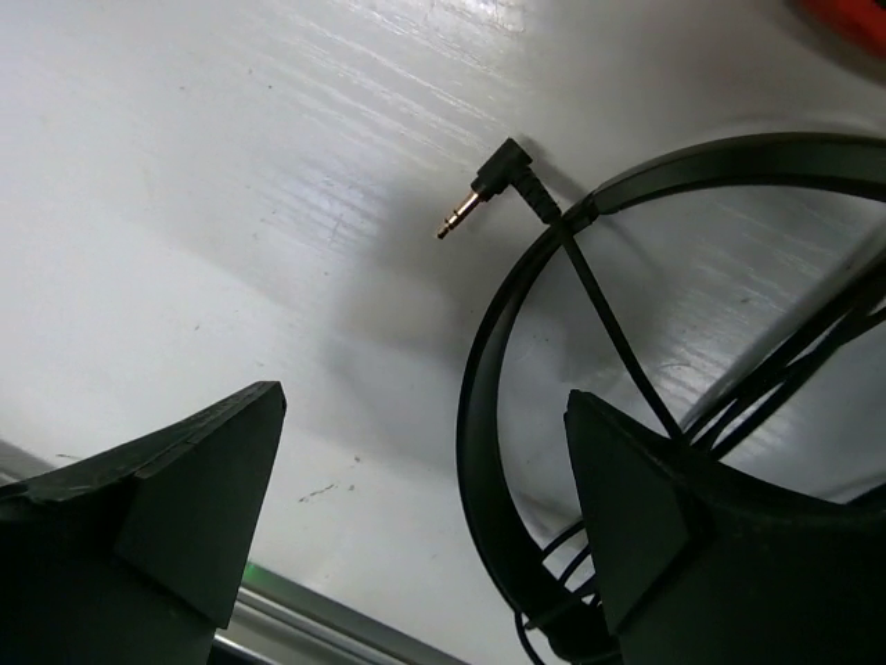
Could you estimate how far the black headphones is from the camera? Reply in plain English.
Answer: Its depth is about 112 millimetres.
